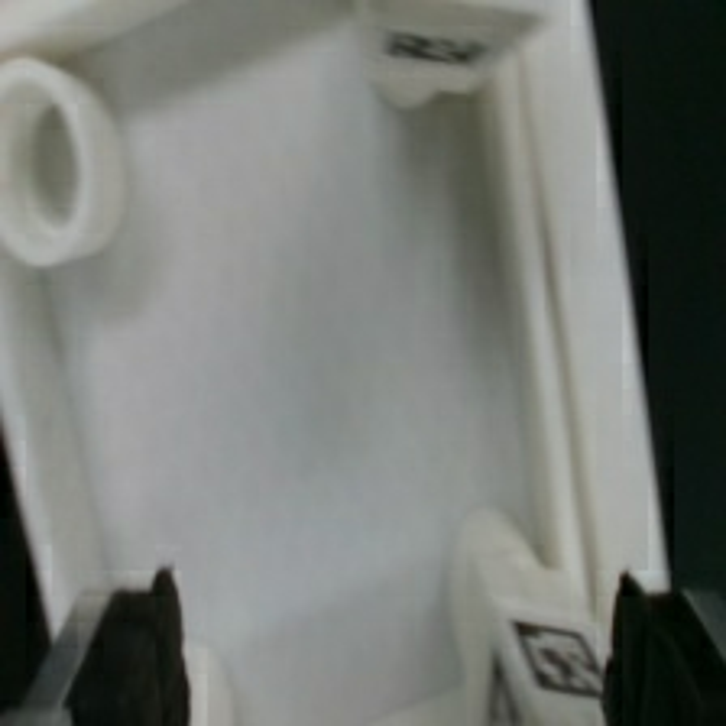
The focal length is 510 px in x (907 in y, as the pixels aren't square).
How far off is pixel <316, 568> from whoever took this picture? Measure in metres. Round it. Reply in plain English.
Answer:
The z-distance from the camera to pixel <316, 568> is 0.18 metres.
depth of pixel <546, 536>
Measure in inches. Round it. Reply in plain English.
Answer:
The camera sees pixel <546, 536> at a depth of 7 inches.
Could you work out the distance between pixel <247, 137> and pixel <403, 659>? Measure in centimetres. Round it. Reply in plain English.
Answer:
The distance separating pixel <247, 137> and pixel <403, 659> is roughly 12 centimetres.
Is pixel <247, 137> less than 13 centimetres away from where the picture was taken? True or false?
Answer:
false
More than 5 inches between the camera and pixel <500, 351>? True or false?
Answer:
true
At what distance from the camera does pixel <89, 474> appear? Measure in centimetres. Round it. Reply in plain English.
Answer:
The distance between the lens and pixel <89, 474> is 18 centimetres.
